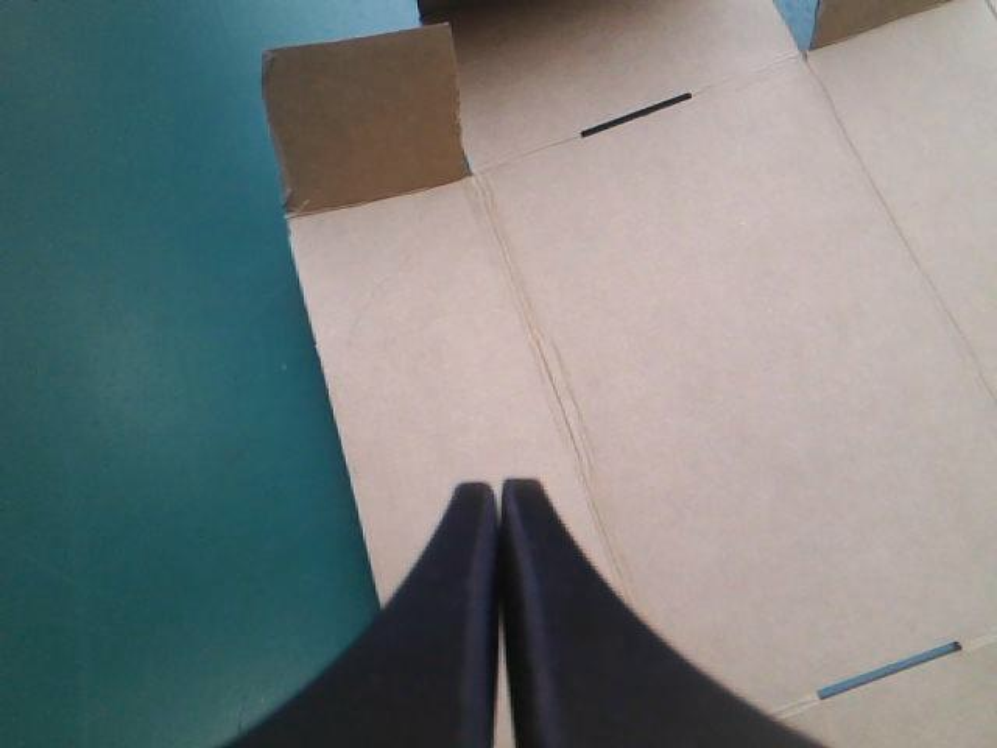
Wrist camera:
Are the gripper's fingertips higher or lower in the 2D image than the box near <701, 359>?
lower
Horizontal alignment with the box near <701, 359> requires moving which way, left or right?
right
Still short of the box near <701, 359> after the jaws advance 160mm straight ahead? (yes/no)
yes
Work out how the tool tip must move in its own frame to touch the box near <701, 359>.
96mm right, then 63mm down, then 224mm forward
